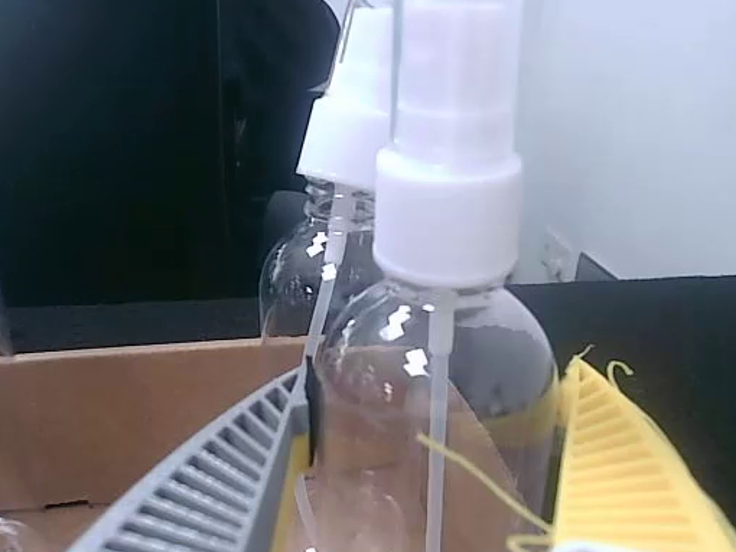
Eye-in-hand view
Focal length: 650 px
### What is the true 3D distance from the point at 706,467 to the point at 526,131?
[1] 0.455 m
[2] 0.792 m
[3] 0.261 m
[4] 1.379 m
4

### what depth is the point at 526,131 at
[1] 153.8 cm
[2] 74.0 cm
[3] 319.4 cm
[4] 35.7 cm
1

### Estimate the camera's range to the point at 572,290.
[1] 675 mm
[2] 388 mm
2

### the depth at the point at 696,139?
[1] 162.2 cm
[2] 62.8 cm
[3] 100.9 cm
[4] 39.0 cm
3

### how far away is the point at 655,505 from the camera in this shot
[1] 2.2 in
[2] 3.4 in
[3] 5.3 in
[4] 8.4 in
2

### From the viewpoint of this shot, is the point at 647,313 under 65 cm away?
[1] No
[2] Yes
2

